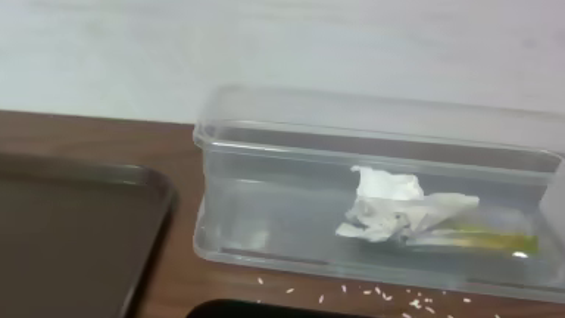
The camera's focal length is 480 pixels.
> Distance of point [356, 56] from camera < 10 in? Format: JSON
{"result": false}
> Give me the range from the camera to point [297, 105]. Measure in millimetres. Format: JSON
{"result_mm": 457}
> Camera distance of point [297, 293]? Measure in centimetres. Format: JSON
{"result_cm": 35.9}
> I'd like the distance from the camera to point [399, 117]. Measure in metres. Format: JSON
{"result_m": 0.478}
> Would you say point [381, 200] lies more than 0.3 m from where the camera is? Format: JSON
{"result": true}
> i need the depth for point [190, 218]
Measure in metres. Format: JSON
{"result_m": 0.431}
